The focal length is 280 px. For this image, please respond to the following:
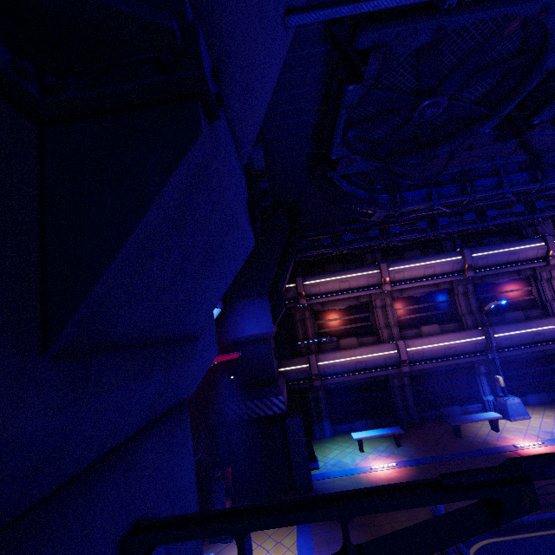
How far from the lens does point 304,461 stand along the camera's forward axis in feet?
37.6

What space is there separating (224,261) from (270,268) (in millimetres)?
11259

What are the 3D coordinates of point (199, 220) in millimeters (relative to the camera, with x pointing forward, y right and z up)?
(1454, -407, 298)

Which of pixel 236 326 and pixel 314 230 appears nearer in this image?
pixel 236 326

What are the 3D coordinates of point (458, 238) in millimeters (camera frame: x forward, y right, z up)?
(17516, 11413, 2491)

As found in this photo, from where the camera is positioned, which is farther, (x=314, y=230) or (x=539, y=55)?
(x=314, y=230)

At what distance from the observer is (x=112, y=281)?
3.56 ft

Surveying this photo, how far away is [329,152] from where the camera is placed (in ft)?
27.5

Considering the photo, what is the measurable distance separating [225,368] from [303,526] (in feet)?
26.9

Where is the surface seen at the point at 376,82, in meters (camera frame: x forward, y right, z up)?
(6.76, 2.42, 4.74)

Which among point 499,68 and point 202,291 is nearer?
point 202,291

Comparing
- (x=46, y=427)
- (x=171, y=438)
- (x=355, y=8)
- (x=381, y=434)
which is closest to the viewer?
(x=46, y=427)

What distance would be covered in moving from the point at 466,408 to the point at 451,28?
18.0m

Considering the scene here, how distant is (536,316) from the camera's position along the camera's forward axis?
16641 mm

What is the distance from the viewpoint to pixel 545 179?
9.92 meters

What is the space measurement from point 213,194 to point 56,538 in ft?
5.47

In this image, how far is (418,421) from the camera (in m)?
15.8

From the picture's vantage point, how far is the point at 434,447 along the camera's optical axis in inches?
510

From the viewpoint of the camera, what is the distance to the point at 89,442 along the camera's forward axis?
4.17 feet

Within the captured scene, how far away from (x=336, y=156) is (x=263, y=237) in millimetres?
5957

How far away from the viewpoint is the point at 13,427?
84cm

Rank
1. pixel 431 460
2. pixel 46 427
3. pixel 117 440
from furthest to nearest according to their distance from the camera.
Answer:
pixel 431 460 > pixel 117 440 > pixel 46 427

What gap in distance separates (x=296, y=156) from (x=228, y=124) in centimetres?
878
